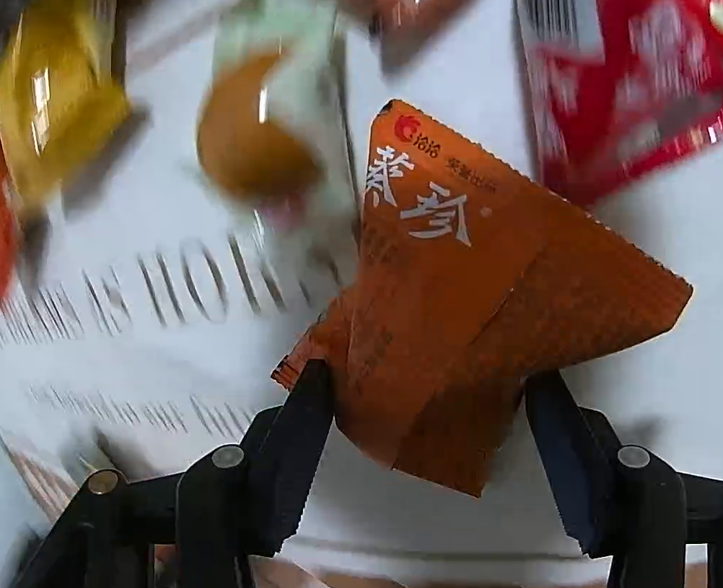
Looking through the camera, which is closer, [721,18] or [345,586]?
[721,18]

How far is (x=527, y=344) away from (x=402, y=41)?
0.293 feet

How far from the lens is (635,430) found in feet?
0.40

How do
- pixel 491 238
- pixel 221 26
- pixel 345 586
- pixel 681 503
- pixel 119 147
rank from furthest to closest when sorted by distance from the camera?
pixel 345 586 > pixel 119 147 > pixel 221 26 > pixel 491 238 > pixel 681 503

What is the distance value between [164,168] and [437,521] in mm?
181

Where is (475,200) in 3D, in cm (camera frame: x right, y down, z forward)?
(2.1, -1.7, 8.0)

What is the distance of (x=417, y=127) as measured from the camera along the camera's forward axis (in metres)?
0.08

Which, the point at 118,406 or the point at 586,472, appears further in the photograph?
the point at 118,406

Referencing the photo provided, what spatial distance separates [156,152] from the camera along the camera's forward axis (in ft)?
0.53

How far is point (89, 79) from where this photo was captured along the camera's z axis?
133 mm

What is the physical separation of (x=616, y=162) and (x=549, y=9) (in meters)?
0.04

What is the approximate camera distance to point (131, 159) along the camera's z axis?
0.548 ft

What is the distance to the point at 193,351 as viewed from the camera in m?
0.19

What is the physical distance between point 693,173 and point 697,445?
0.09 meters

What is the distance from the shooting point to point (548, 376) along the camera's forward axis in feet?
0.32

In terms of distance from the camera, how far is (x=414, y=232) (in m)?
0.09

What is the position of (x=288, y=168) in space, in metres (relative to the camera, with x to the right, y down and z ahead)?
(-0.020, -0.033, 0.116)
